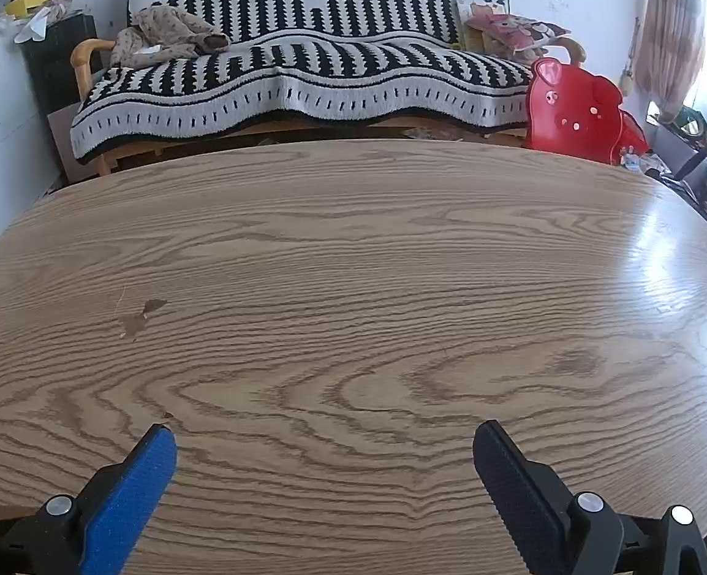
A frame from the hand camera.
| pixel column 464, row 210 or the black-and-white striped throw seen at column 301, row 70 nearer camera | Pixel column 464, row 210 |
| sensor-to-small dark blemish seen at column 141, row 316 distance | 0.251 m |
| the oval wood-grain desk seen at column 319, row 304 z distance from camera | 0.267 m |
| pixel column 419, row 123 distance from viewpoint | 1.034 m |
| Euclidean the black-and-white striped throw seen at column 301, row 70–the oval wood-grain desk seen at column 319, row 304 | 0.871 m |
| measured depth of pixel column 636, row 343 | 0.254 m |
| farther from camera (pixel column 555, row 68 vs pixel column 41, row 491) | Pixel column 555, row 68 |
| spatial distance pixel column 41, row 491 to the small dark blemish seen at column 141, row 316 | 0.151 m |
